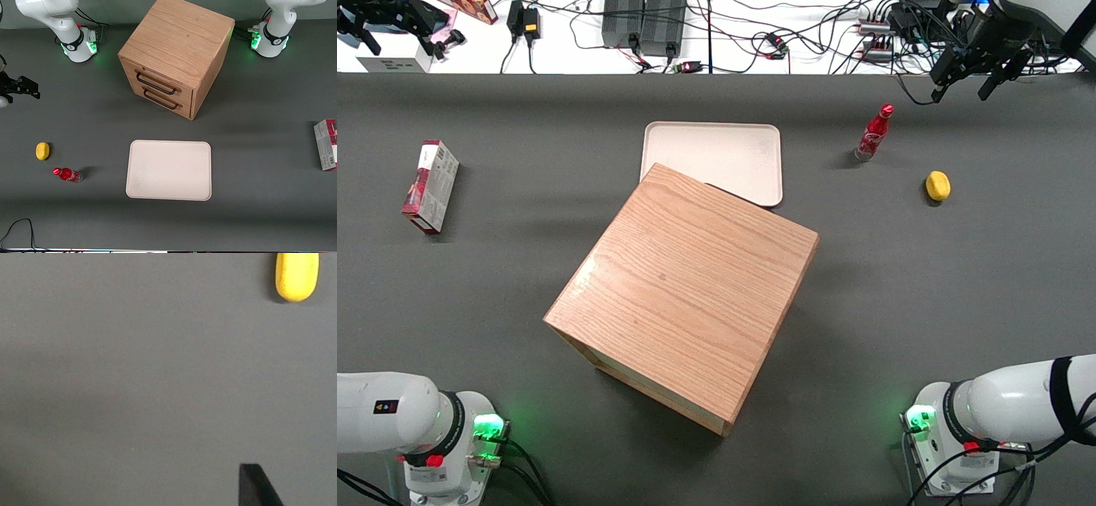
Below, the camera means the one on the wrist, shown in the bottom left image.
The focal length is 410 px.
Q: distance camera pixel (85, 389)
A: 58 cm
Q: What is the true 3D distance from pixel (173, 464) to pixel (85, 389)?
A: 17 cm
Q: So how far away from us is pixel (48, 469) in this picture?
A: 62 cm
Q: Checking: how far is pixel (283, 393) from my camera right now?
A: 59 cm
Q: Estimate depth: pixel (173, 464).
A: 62 cm
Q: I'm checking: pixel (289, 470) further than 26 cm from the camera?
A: yep
